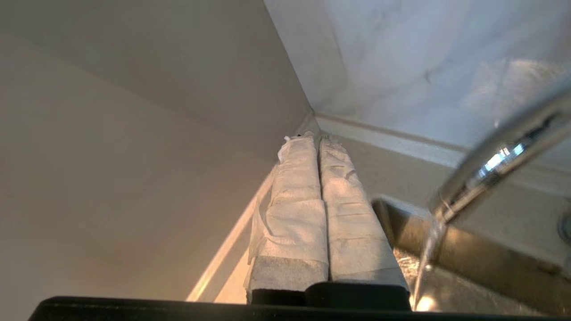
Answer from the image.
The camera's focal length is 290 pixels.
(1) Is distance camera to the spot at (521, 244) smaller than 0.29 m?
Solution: No
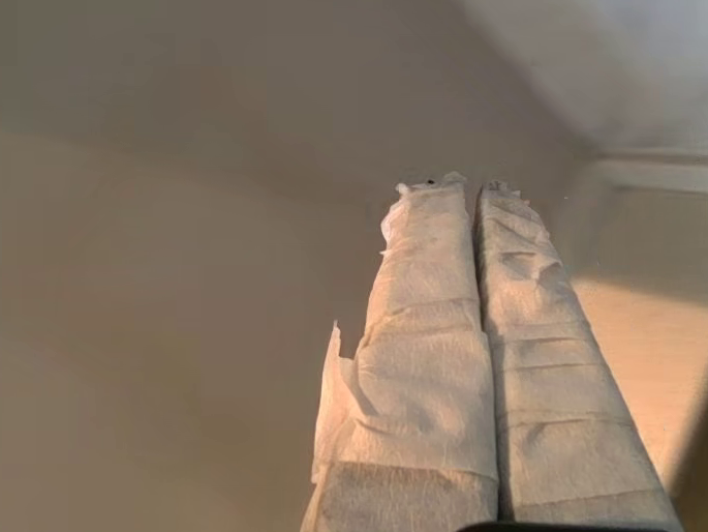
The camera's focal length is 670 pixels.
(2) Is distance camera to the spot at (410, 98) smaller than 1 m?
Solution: Yes
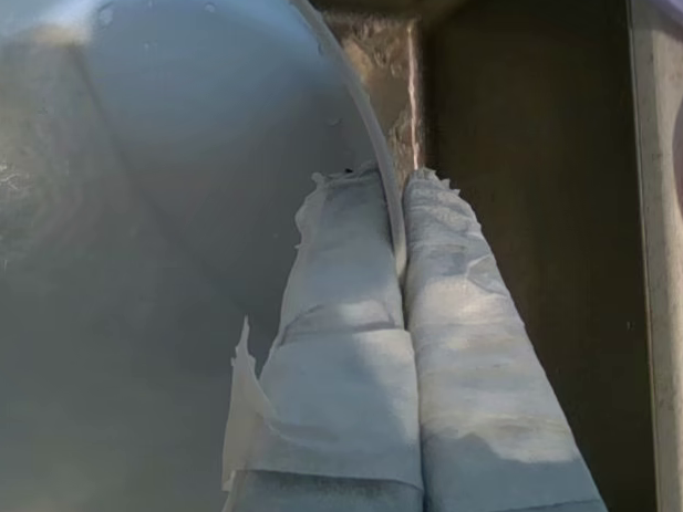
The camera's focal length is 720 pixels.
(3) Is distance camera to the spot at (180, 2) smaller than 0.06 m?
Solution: No
